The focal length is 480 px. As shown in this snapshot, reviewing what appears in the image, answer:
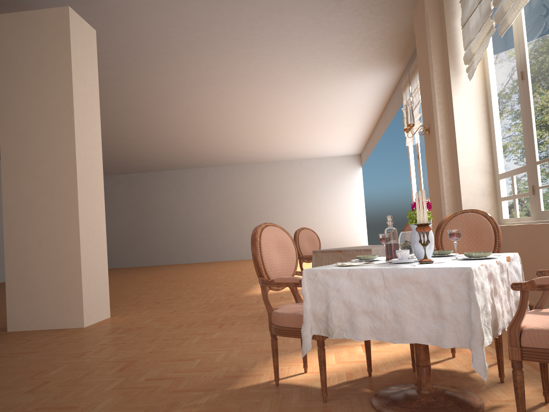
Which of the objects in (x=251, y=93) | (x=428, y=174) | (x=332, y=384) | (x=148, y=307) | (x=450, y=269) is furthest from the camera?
(x=251, y=93)

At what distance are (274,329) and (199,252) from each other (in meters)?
17.7

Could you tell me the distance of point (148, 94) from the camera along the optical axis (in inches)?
391

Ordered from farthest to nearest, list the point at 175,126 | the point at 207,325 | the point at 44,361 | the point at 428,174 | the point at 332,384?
the point at 175,126, the point at 428,174, the point at 207,325, the point at 44,361, the point at 332,384

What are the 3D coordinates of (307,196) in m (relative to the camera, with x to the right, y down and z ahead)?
(1.37, -0.65, 19.69)

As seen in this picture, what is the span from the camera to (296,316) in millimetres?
2473

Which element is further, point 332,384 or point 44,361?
point 44,361

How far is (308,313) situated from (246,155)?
52.8 ft

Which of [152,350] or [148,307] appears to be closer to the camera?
[152,350]

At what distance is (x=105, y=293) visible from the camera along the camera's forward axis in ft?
19.0

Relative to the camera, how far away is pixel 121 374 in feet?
10.4

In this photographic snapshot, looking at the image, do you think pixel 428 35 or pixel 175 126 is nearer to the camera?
pixel 428 35

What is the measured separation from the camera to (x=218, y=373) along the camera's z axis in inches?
120

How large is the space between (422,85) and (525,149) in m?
1.83

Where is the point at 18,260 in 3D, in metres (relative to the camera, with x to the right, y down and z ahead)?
(-2.86, 0.55, 5.31)

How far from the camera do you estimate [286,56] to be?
27.4ft

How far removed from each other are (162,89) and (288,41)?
319cm

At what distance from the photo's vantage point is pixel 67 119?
17.5ft

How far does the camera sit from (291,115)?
1252cm

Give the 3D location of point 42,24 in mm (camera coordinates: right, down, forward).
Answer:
(-2641, -2133, 5415)

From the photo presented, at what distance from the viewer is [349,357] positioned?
3203 mm

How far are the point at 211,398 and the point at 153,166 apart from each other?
17.3 meters

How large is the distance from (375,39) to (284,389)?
674 centimetres
